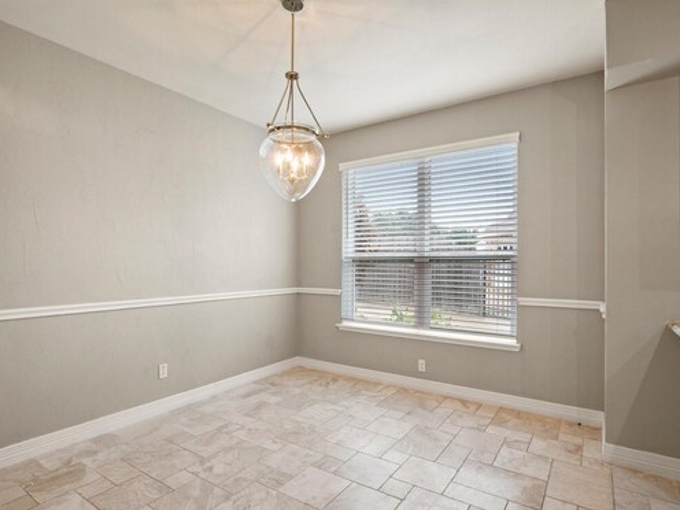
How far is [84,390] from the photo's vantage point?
2.91 m

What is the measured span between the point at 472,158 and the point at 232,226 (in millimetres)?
2495

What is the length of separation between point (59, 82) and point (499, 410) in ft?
14.2

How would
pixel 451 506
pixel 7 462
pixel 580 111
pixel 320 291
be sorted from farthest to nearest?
pixel 320 291 > pixel 580 111 > pixel 7 462 > pixel 451 506

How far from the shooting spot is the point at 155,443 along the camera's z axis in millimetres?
2808

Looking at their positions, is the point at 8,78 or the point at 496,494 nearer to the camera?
the point at 496,494

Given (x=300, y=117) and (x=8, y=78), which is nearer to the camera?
(x=8, y=78)

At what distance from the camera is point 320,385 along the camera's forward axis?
4.02 metres

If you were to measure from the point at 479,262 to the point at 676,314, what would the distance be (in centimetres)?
159

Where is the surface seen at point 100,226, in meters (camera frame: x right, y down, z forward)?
(-1.86, -0.21, 3.04)

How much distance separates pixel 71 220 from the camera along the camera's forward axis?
9.43ft

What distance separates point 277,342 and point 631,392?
3368 mm

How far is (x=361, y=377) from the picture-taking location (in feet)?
14.1

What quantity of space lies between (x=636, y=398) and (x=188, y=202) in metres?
3.78

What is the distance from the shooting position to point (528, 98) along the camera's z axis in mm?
3391

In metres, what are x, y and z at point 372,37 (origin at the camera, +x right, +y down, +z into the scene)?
(0.22, -1.49, 2.70)

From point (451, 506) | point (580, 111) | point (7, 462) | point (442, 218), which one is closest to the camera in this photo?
point (451, 506)

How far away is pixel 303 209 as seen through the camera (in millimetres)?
4851

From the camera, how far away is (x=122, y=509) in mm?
2052

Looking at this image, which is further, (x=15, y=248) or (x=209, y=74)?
(x=209, y=74)

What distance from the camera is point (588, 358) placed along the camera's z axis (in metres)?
3.09

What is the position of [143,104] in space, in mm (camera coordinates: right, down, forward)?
(-1665, -1267, 3339)

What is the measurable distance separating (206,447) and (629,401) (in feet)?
9.29
